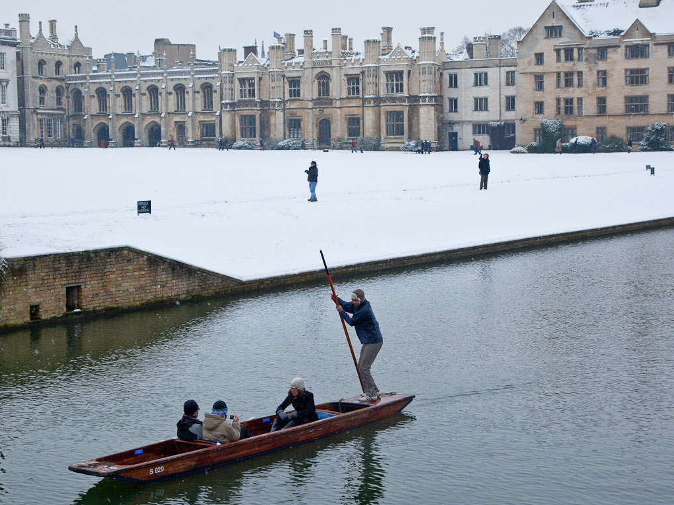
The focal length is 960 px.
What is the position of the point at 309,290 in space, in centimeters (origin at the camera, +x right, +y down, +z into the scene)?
(-79, 107, 2734)

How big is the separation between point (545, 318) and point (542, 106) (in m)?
57.5

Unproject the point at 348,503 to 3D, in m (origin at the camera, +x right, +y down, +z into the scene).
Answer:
(0.14, 3.22, 12.35)

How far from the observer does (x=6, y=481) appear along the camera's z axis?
43.3 feet

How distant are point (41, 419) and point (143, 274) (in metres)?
9.40

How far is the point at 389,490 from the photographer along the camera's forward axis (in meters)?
12.7

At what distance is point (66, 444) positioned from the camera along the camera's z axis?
14.6m

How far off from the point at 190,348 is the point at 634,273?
1492 cm

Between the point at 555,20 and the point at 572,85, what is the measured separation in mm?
5409

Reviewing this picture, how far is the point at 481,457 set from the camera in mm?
13696

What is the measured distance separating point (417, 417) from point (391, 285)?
12198 mm

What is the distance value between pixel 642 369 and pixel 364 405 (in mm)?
6106

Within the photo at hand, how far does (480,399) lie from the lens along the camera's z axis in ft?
54.1

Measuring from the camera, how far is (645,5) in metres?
75.4

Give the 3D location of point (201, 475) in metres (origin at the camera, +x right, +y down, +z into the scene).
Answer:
(-1.88, 3.08, 13.28)

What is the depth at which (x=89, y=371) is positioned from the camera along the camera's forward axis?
18933mm

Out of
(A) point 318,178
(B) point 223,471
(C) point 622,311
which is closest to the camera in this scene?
(B) point 223,471

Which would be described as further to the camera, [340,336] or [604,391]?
[340,336]

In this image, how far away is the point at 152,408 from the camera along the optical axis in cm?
1630

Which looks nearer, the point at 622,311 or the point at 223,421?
the point at 223,421

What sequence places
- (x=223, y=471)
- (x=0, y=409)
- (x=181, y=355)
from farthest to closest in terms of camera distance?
(x=181, y=355) → (x=0, y=409) → (x=223, y=471)

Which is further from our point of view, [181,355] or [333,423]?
[181,355]

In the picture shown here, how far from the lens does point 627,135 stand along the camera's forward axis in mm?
74433
